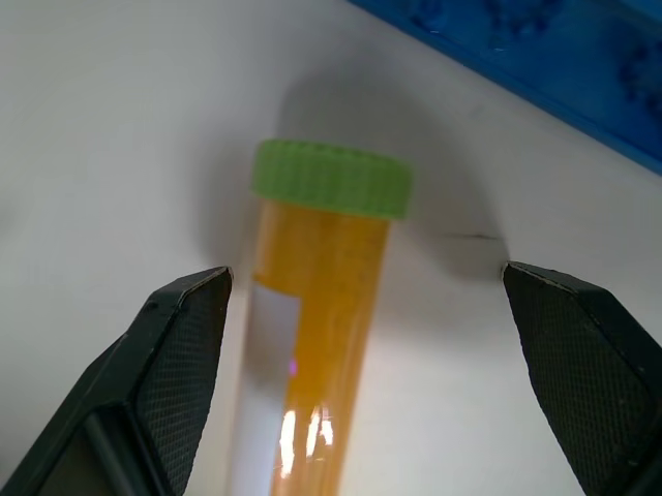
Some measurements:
<question>Determine the distance from point <420, 275> to point <321, 440>.
A: 4.5 cm B: 1.7 cm C: 2.8 cm</question>
<answer>A: 4.5 cm</answer>
<question>Looking at this photo, is point <420, 275> or point <333, 278> farther from where the picture was taken?
A: point <420, 275> B: point <333, 278></question>
<answer>A: point <420, 275></answer>
<question>Determine whether point <321, 440> is positioned at a distance of less than 20 cm from the camera.
A: No B: Yes</question>
<answer>B: Yes</answer>
<question>For this image, is point <324, 300> less than 4 cm away from the camera?
A: Yes B: No</question>
<answer>B: No</answer>
<question>I need to know: is point <450, 97> over 5 cm from the camera?
A: No B: Yes</question>
<answer>B: Yes</answer>
<question>How far from the camera would you say point <260, 107> is?
A: 10.1 cm B: 19.7 cm</question>
<answer>A: 10.1 cm</answer>
<question>How far into the scene is point <480, 261>, counting from the camera?
A: 3.2 cm B: 1.8 cm C: 10.2 cm D: 5.7 cm</question>
<answer>C: 10.2 cm</answer>
<question>Distance from point <324, 300> to point <333, 278> (centimeters)?</question>
<answer>0.5 cm</answer>
